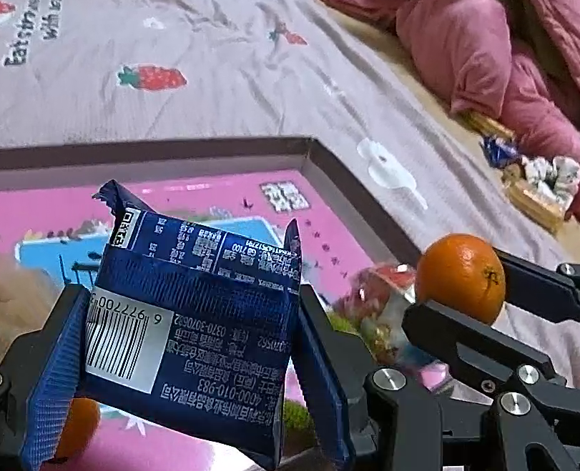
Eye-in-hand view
Looking at this photo, what's the depth of the point at (61,215)? A rough figure will do.
Roughly 10 in
Looking at this photo, what's the depth of the point at (491,441)? A rough figure will do.
Roughly 3 in
Looking at this photo, what's the depth of the point at (350,462)? A rough figure will do.
Roughly 3 in
Looking at this photo, what's the depth of the point at (365,239)? A rough figure will do.
Roughly 13 in
Looking at this photo, what's the depth of the point at (297,141)? A rough figure will do.
Roughly 14 in
Looking at this photo, what's the depth of the point at (115,169)? A rough figure will do.
Roughly 11 in
In the actual world, the point at (144,209) is how far from the point at (350,462)? A rough figure will do.
Roughly 3 in
In this picture, how far from the camera is the point at (144,209)? A rough figure will do.
Roughly 4 in
